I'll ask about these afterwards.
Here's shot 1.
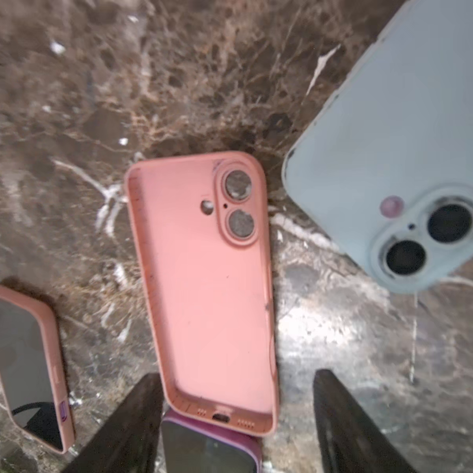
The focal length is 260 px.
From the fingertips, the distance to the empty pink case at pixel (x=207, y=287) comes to 5.9 centimetres.
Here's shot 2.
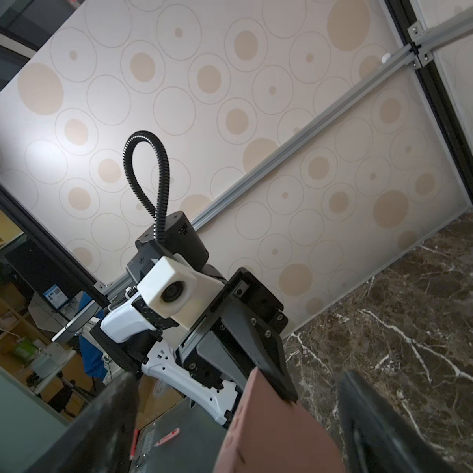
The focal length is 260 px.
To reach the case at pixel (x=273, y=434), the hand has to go right.
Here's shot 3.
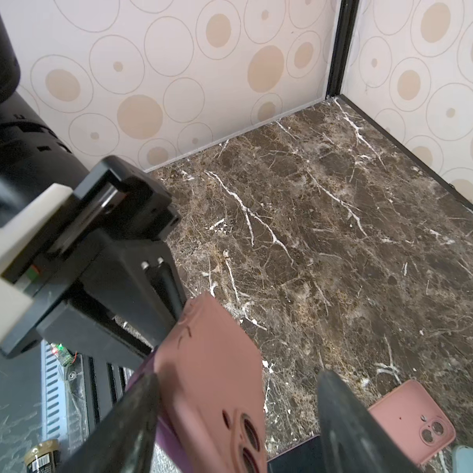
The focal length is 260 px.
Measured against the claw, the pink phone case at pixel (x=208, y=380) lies left.
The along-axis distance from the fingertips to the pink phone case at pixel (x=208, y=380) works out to 1.2 centimetres.
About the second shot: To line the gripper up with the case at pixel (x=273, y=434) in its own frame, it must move 4.4 centimetres down.
